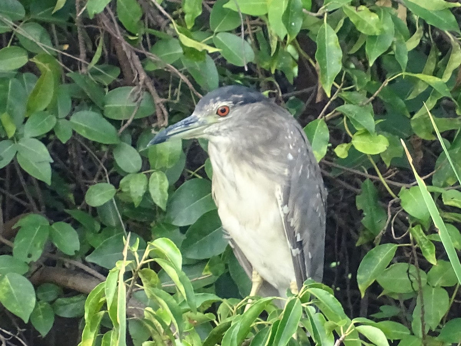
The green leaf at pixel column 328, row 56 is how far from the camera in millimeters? 888 millimeters
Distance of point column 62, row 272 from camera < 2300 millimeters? Yes
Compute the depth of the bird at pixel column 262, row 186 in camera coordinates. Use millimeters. 1027 millimeters
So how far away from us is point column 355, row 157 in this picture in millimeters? 1074 millimeters
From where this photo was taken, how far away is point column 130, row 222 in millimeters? 1063 millimeters
